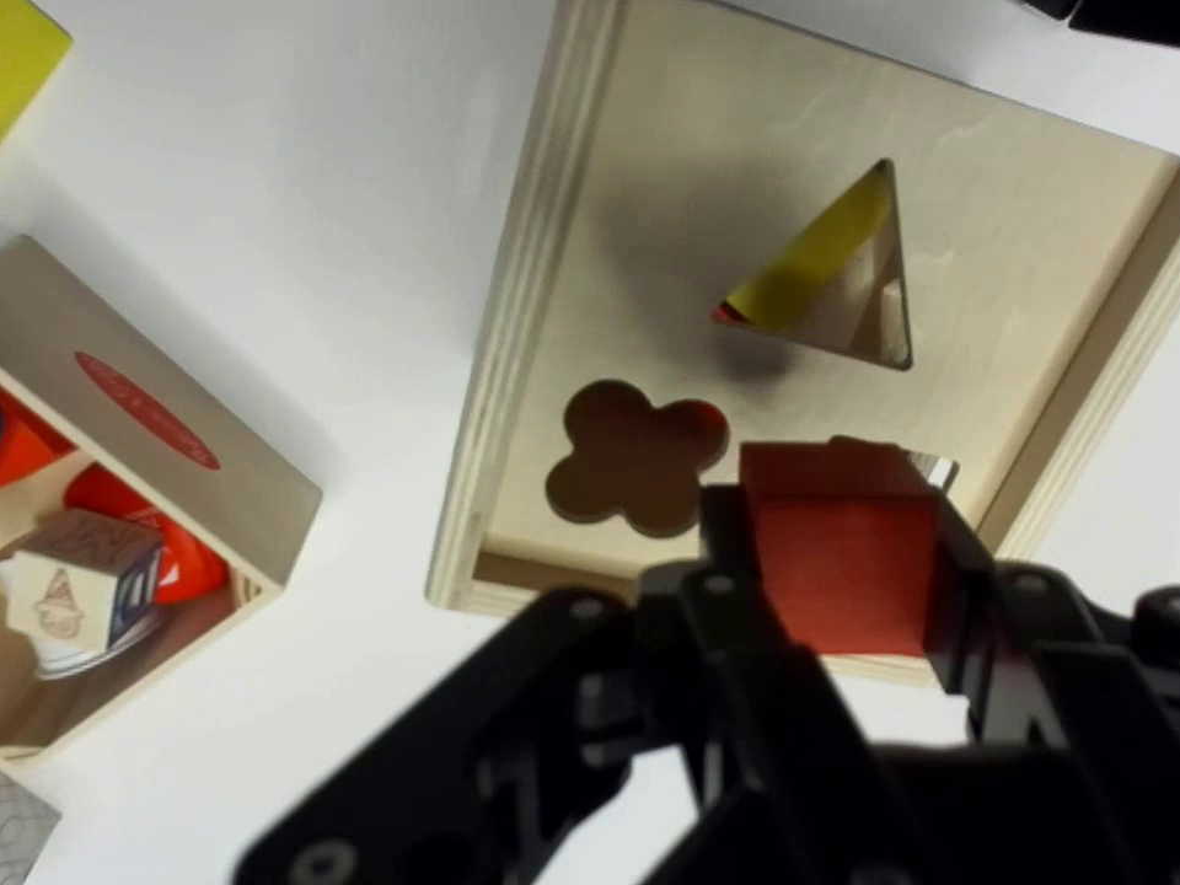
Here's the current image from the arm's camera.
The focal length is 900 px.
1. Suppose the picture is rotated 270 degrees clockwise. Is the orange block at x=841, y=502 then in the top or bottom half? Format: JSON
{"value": "top"}
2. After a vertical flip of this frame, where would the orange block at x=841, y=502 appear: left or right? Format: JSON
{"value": "right"}
